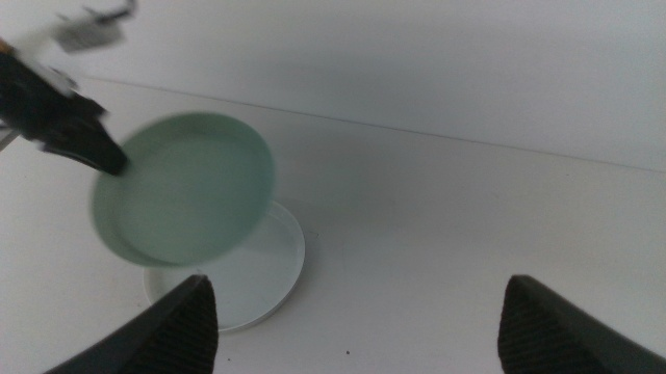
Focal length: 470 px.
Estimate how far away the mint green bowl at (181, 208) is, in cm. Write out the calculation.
Real span ≈ 18.0 cm
Edge pixels: (91, 202), (273, 176)
Span in the image = √((273 − 91)² + (202 − 176)²) = 184 px
Distance from the camera = focal length × real span / span in the image = 470 × 18.0 / 184 = 46.0 cm
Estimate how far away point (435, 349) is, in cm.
48.3
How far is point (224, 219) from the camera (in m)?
0.468
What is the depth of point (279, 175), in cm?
65.6
